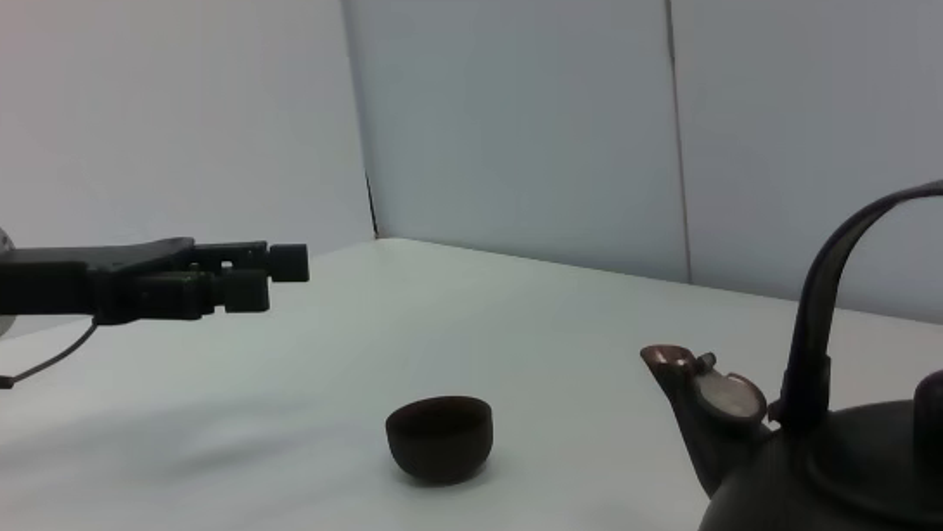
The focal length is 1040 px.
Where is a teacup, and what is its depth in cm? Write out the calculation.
Position in the image: (442, 436)
Opposite edges: (388, 441), (492, 441)
Size in pixels = 492 − 388 = 104 px
Actual size ≈ 4.9 cm
Distance from the camera = focal length × actual size ÷ size in pixels = 1040 × 4.9 ÷ 104 = 49.0 cm
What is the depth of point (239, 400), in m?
0.642
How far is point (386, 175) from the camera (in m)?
1.032
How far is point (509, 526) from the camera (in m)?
0.442
